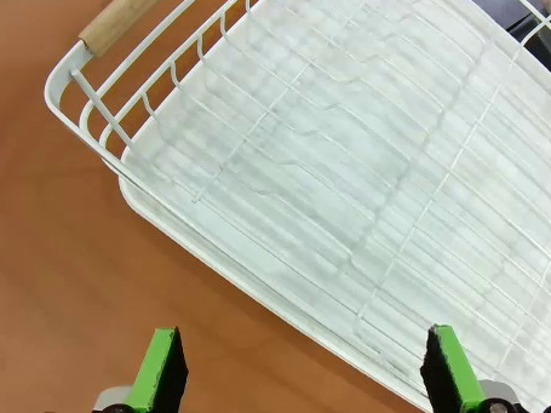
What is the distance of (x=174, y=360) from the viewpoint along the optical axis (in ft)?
0.42

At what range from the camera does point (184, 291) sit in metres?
0.29

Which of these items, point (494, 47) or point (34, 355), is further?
point (494, 47)

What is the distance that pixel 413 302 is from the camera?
0.991 ft

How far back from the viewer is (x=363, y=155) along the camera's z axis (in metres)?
0.31

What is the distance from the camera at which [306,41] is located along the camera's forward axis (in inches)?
12.85

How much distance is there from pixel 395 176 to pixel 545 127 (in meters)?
0.16

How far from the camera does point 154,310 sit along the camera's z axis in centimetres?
28.9

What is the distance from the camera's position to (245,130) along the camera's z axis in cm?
31.0

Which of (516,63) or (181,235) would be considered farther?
(516,63)

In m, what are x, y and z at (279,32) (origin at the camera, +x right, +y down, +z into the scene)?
(0.001, -0.136, 0.325)

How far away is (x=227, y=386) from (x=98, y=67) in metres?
0.26

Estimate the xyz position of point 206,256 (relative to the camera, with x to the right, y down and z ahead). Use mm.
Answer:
(-46, 32, 284)

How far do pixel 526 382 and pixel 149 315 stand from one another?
29.8 centimetres

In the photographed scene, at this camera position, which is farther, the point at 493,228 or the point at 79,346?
the point at 493,228

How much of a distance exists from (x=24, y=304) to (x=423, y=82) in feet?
1.15

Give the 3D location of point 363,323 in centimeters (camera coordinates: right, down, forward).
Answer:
(6.1, 8.2, 29.5)

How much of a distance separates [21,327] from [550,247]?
42.5cm

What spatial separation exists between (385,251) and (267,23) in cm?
19.7

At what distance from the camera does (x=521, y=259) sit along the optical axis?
0.31 meters

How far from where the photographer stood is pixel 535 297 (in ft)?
1.02
